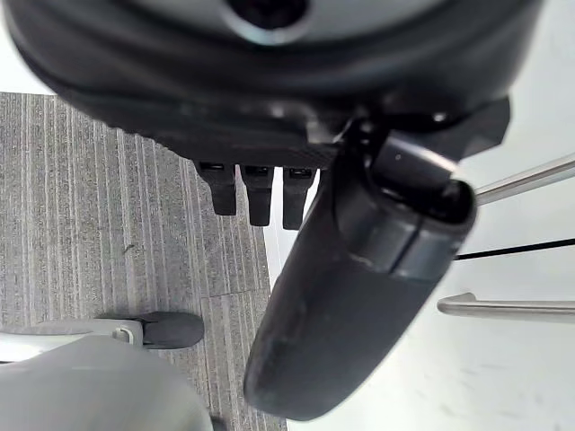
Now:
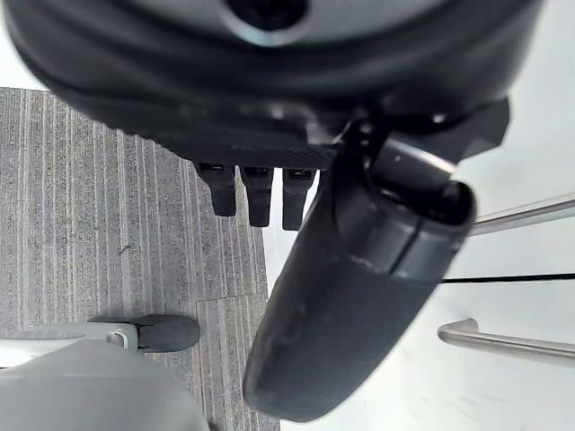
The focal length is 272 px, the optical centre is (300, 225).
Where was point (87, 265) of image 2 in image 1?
[92, 264]
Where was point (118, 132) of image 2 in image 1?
[118, 133]
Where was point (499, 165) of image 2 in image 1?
hidden
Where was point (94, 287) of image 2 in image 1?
[99, 286]
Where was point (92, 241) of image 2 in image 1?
[96, 241]
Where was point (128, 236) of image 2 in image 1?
[131, 235]
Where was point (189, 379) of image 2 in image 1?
[195, 374]
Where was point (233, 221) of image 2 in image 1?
[233, 219]
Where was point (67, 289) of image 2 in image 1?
[73, 289]
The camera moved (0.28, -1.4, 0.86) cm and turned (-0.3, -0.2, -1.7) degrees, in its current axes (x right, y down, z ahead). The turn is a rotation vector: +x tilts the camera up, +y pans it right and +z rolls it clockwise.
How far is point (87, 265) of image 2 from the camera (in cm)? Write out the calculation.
Same point in image 1: (92, 264)
Lens distortion: small
With the camera's turn undone = (92, 264) rotated by (0.3, 0.2, 1.7) degrees = (93, 256)
Disparity in y = 256 - 265 = -9 px, too small to triangulate
Depth: about 52.2 cm
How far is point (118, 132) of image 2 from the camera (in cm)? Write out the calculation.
Same point in image 1: (118, 133)
Lens distortion: small
With the camera's turn undone = (118, 133) rotated by (0.3, 0.2, 1.7) degrees = (122, 126)
Disparity in y = 126 - 132 = -6 px, too small to triangulate
Depth: about 57.0 cm
